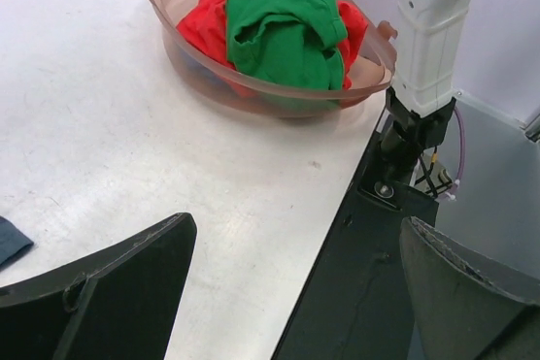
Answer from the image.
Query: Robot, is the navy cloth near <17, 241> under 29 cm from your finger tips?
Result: no
